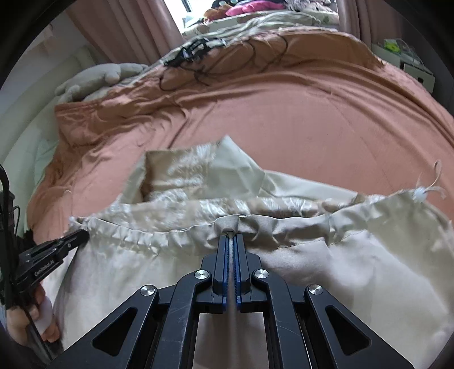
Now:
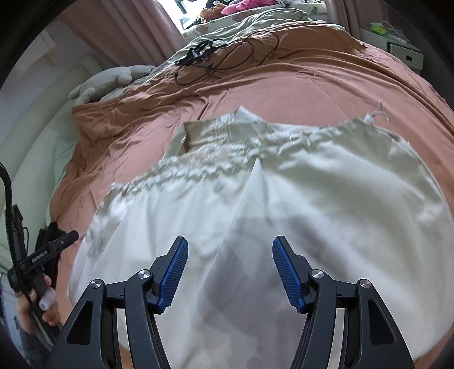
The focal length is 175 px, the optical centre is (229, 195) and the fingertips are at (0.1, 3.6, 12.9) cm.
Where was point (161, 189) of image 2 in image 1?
[109, 254]
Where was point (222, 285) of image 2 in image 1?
out of view
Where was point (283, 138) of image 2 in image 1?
[290, 210]
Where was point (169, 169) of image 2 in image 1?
[120, 223]
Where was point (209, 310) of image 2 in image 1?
out of view
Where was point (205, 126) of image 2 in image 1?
[175, 159]
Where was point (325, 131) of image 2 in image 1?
[358, 210]
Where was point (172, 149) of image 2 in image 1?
[128, 191]
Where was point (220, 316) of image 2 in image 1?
out of view
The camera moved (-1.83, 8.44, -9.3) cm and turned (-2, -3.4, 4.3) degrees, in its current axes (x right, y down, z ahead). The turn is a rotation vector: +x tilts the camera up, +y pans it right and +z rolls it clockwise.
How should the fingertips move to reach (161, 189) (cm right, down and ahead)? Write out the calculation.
Match in image 1: (109, 254)
Lens distortion: too large to triangulate
Depth by eye ≈ 28.1 cm
Right of the camera ≈ -11.5 cm
Down from the camera ≈ -0.9 cm
Offset = (right, down, depth) − fingertips = (-11.5, -0.9, 28.1) − (0.1, 3.6, 12.9) = (-11.6, -4.5, 15.2) cm
Would the fingertips close on that exact spot? no
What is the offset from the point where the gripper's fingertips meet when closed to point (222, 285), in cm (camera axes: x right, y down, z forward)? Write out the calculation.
Match in image 1: out of view, so can't triangulate
Depth by eye ≈ 16.2 cm
Right of the camera ≈ -0.7 cm
Down from the camera ≈ 9.3 cm
Offset = (right, down, depth) − fingertips = (-0.7, 9.3, 16.2) − (0.1, 3.6, 12.9) = (-0.8, 5.7, 3.3) cm
Would the fingertips close on that exact spot? no
